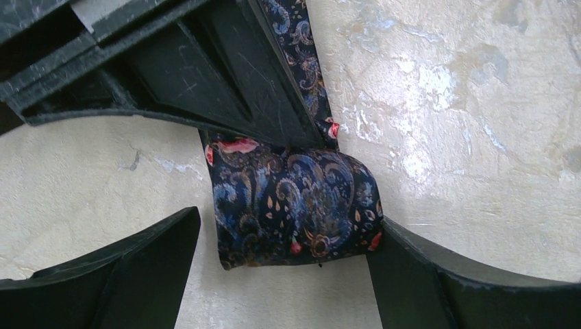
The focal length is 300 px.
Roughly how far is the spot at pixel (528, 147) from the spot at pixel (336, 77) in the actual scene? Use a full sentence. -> The direct distance between the spot at pixel (528, 147) and the spot at pixel (336, 77) works out to 106 mm.
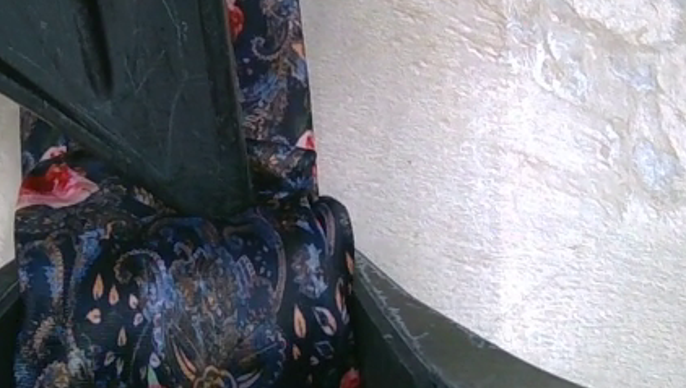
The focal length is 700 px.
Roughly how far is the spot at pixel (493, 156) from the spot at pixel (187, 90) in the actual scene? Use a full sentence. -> The direct distance between the spot at pixel (493, 156) and the spot at pixel (187, 90) works out to 82 mm.
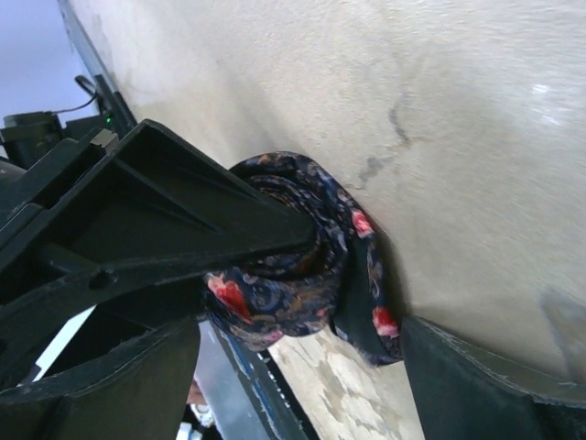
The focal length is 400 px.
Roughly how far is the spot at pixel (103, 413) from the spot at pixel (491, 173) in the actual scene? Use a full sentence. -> The direct distance between the spot at pixel (103, 413) and the spot at pixel (491, 173) works out to 102 mm.
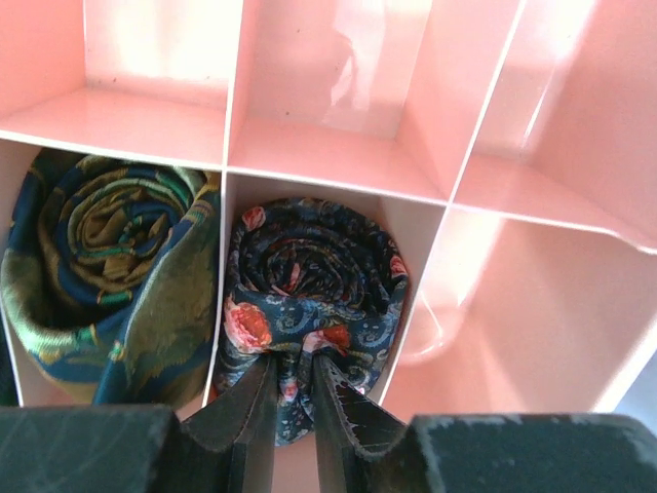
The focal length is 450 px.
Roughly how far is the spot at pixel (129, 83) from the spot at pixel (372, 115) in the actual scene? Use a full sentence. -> The direct distance between the spot at pixel (129, 83) and the spot at pixel (372, 115) works out to 90 mm.
